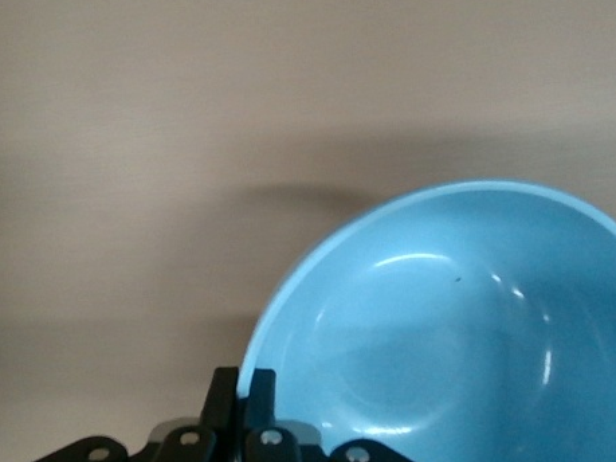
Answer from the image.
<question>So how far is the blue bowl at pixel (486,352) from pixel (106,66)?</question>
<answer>6.9 inches</answer>
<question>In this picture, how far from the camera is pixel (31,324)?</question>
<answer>8.1 inches</answer>
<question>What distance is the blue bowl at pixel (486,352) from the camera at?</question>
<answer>7.2 inches</answer>
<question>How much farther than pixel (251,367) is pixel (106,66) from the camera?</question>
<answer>2.2 inches</answer>
